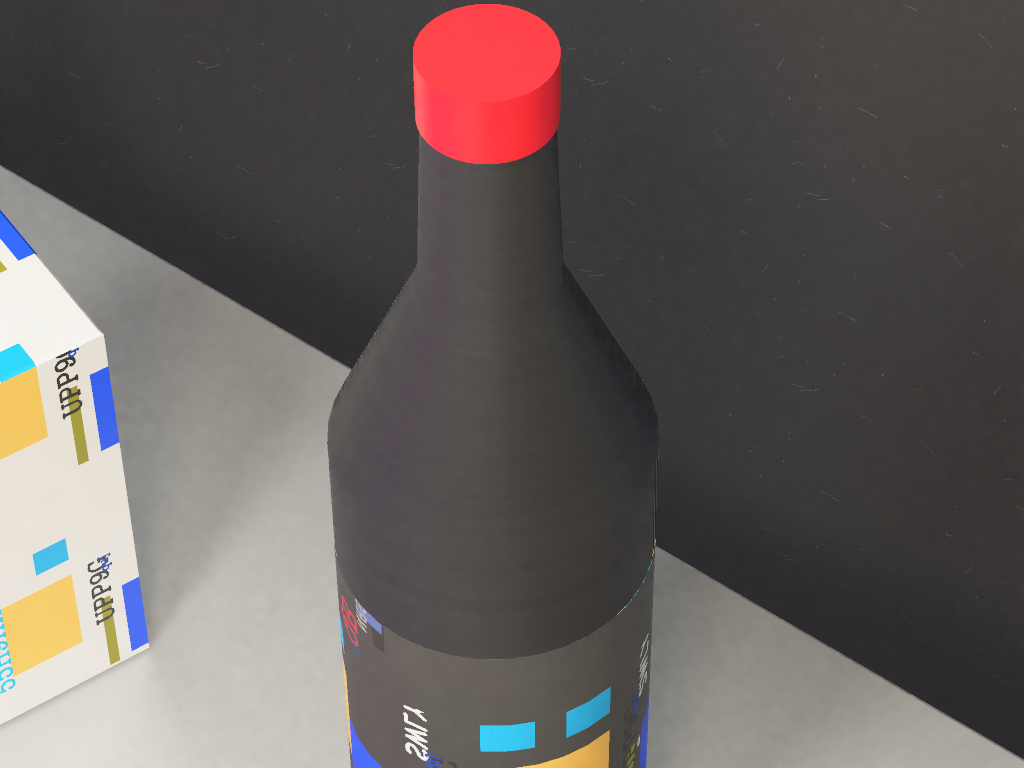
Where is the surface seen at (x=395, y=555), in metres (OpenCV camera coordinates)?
(-0.026, 0.038, 0.719)

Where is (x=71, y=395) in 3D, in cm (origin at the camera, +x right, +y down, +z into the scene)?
(-11.5, 0.3, 83.9)

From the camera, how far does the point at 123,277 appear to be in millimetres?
1031

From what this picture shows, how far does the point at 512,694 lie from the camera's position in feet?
2.447

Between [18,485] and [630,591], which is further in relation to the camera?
[18,485]

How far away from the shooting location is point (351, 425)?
2.364 feet

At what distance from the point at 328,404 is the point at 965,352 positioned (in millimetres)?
204

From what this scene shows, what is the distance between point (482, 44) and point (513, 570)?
12.6 cm

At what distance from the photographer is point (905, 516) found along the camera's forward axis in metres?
1.094

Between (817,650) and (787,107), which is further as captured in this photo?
(787,107)

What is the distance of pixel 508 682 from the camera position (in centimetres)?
74.2

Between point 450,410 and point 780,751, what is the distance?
24.4 cm

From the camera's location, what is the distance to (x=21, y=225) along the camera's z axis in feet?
3.436

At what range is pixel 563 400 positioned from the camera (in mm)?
700

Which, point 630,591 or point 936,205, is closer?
point 630,591

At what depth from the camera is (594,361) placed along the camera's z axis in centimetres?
70.6

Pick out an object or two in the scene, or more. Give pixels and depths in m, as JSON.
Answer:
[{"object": "bottle", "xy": [493, 452], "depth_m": 0.699}]

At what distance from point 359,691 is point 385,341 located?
0.355 ft
